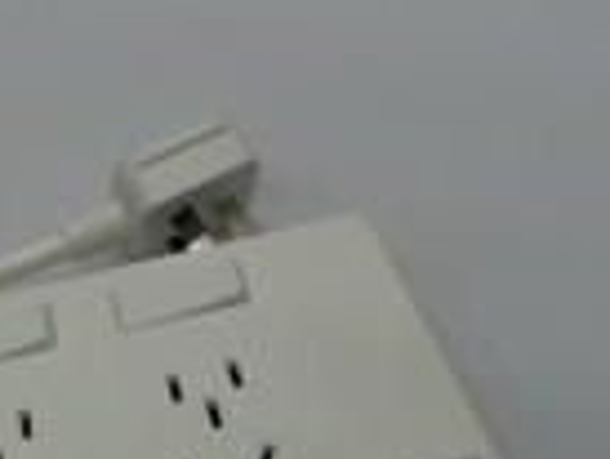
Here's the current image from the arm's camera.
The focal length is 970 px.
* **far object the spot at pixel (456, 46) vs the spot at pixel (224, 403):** The spot at pixel (456, 46)
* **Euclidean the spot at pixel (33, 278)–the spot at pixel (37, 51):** 13.0 centimetres
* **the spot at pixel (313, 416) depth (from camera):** 19.0 centimetres
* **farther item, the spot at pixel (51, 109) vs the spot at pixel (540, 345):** The spot at pixel (51, 109)
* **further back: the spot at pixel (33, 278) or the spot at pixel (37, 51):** The spot at pixel (37, 51)
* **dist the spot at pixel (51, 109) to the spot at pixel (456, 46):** 13.9 centimetres
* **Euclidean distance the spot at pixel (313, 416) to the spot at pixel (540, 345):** 7.0 centimetres
